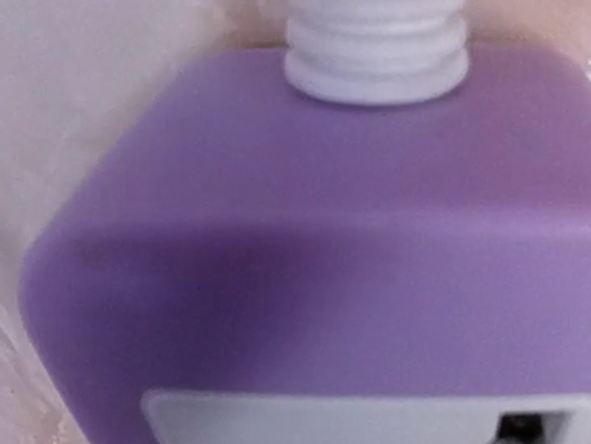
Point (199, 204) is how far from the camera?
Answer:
3.7 centimeters
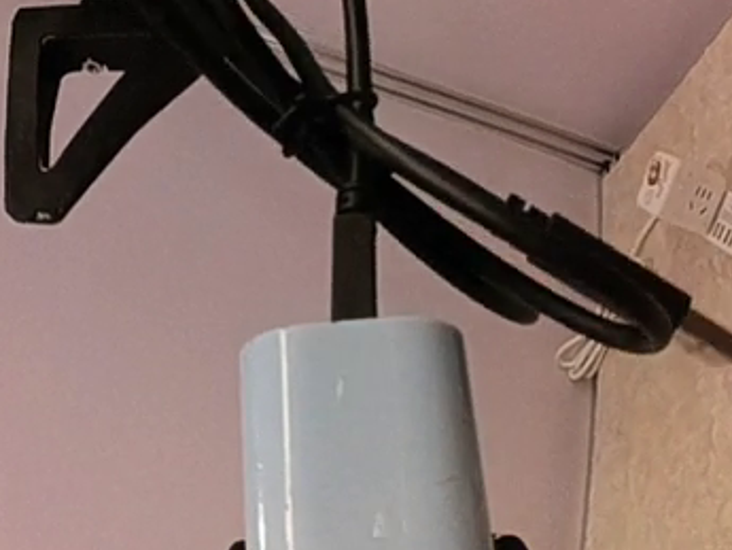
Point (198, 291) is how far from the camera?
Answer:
82.4 centimeters
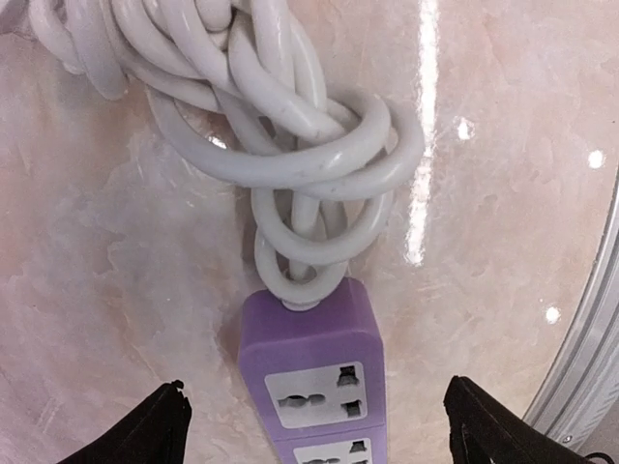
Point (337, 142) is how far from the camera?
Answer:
6.9 centimeters
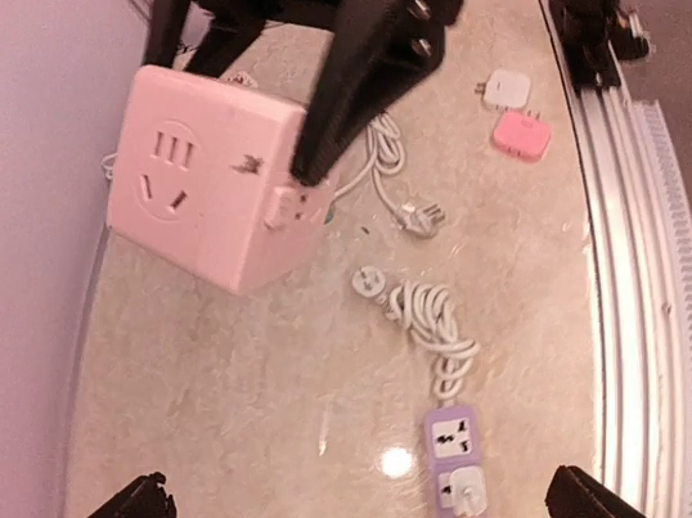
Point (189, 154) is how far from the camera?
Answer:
12.3 centimeters
